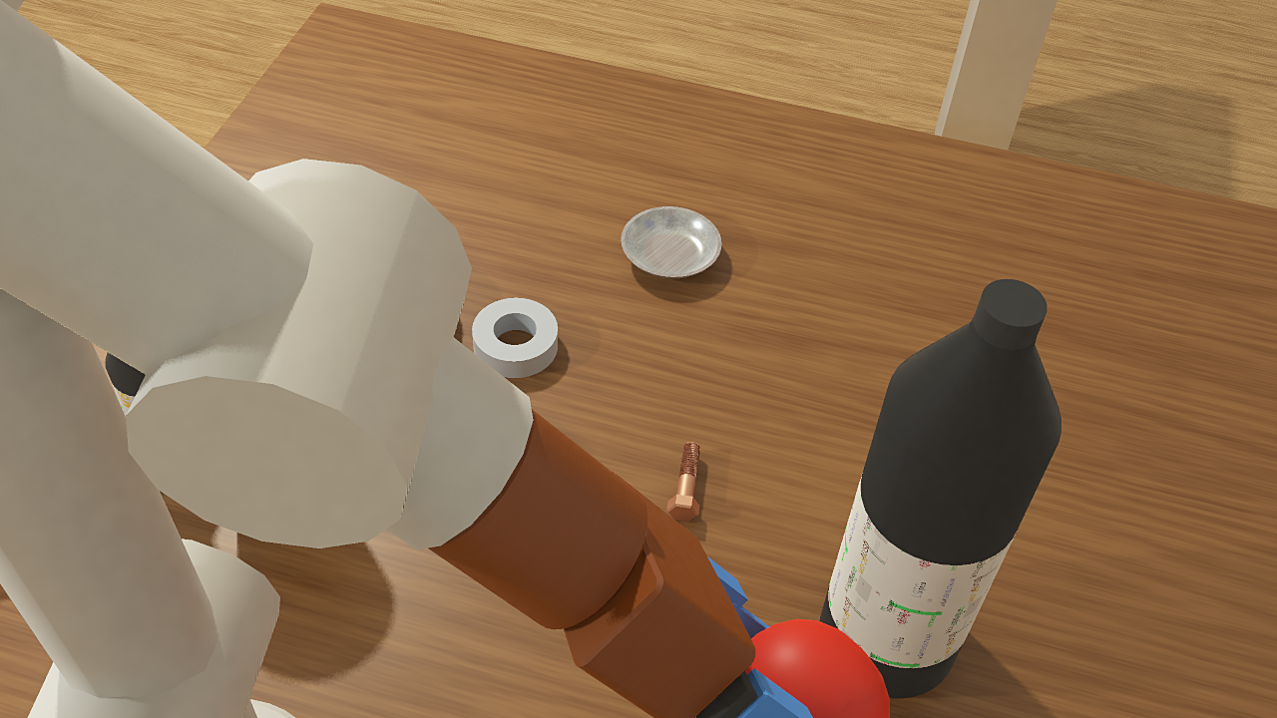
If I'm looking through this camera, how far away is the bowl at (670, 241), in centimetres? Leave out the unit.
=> 105.4
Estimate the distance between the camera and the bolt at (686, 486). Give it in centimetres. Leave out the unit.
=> 88.5
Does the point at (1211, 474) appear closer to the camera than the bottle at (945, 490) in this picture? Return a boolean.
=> false
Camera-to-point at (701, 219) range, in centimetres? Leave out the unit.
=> 105.5
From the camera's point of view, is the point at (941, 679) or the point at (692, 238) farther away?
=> point at (692, 238)
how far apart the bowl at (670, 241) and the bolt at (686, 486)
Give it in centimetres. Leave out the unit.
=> 24.8
